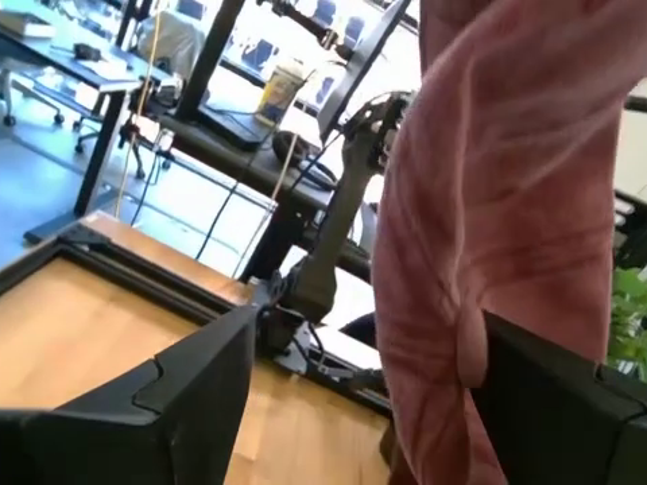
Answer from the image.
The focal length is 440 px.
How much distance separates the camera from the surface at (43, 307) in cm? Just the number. 56.6
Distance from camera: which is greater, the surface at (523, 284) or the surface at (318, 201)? surface at (318, 201)
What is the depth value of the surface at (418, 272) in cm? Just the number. 8.6
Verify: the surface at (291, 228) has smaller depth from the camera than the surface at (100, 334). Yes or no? No.
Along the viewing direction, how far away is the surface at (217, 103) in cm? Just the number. 124.5
